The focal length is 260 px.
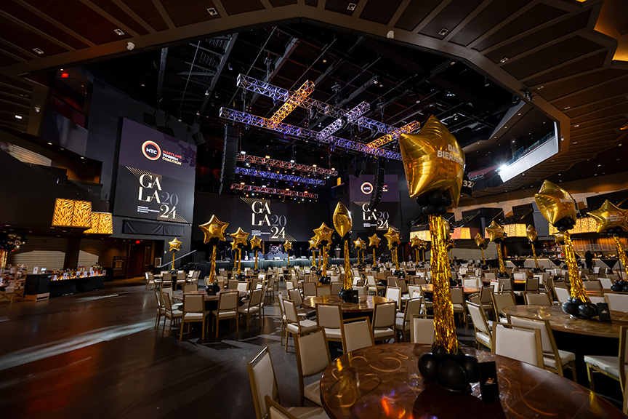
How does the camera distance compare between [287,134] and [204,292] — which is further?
[287,134]

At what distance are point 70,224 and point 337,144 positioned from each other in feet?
38.7

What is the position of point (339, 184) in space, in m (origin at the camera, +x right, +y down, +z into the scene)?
(2.25, -2.25, 23.55)

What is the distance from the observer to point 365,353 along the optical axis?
87.0 inches

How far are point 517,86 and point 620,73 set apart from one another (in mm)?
1714

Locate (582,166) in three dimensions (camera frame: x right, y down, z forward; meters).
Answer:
(13.25, -2.10, 12.94)

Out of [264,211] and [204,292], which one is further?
[264,211]

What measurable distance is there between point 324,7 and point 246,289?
21.2ft

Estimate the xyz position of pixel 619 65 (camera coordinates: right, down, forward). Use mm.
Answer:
(5914, -2792, 5074)

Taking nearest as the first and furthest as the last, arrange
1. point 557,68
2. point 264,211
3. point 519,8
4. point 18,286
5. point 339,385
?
point 339,385, point 519,8, point 557,68, point 18,286, point 264,211

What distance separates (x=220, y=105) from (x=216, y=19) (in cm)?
1055

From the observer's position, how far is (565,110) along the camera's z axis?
22.6ft

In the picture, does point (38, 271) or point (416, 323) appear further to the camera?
point (38, 271)

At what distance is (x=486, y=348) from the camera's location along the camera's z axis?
430 centimetres

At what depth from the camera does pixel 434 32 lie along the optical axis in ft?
15.1

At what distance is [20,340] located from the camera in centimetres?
486

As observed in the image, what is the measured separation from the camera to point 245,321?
6.20 meters

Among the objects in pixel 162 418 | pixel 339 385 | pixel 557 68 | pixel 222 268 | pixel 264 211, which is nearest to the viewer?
pixel 339 385

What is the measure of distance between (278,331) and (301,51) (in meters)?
9.42

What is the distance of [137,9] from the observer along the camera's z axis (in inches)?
151

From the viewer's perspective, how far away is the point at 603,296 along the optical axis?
4312mm

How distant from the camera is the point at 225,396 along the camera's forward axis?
2.91m

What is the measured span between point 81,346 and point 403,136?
6068mm
